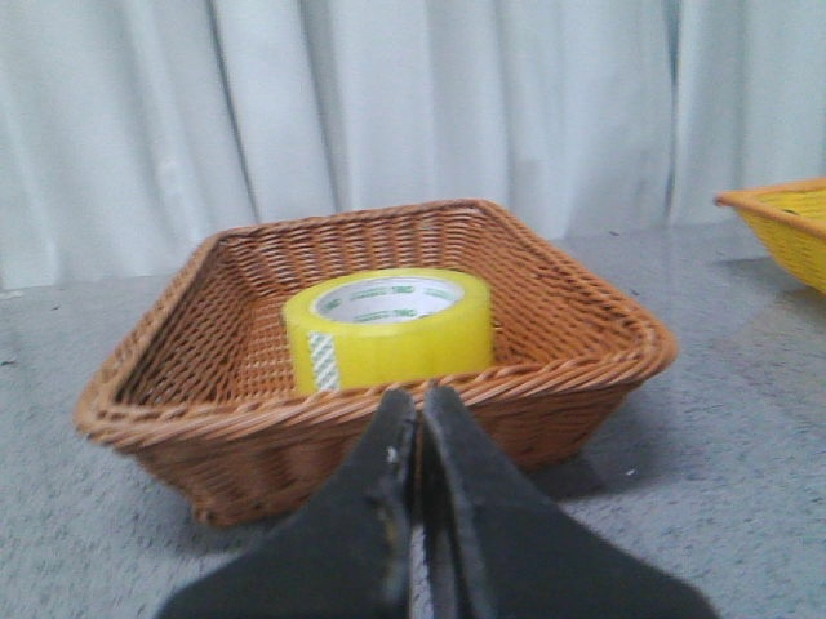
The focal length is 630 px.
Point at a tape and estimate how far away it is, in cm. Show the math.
Pixel: (371, 328)
Opposite edges: (290, 339), (489, 312)
Span in the image = sqrt((489 - 290)^2 + (339 - 312)^2) = 201 px
Real span ≈ 10.2 cm
Distance = focal length * real span / span in the image = 630 * 10.2 / 201 = 32.0 cm
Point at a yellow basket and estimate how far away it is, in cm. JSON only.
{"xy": [784, 213], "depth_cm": 42.6}
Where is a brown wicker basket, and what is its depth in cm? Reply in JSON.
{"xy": [194, 386], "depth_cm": 34.3}
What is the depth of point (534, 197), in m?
0.69
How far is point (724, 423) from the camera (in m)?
0.32
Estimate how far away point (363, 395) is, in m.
0.24
